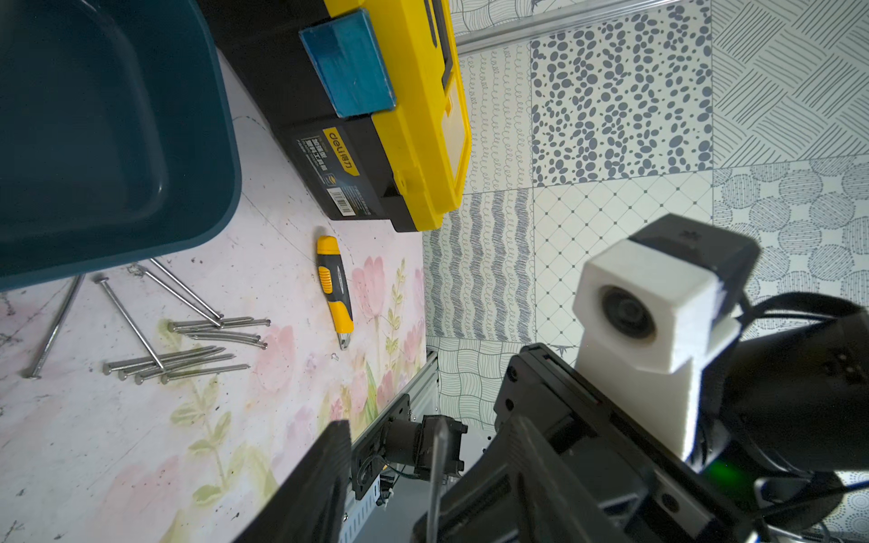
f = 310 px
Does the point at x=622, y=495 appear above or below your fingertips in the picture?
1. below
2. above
1
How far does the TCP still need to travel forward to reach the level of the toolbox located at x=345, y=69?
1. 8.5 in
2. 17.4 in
1
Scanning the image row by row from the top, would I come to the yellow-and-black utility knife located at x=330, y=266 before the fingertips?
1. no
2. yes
2
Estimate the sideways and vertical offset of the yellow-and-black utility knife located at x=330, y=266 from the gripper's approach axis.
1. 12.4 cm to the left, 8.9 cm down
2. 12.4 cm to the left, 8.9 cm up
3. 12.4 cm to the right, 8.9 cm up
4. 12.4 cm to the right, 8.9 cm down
1
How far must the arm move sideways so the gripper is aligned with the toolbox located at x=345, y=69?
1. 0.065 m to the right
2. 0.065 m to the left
2
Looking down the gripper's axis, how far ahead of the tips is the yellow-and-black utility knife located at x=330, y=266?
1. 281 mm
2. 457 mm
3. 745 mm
1
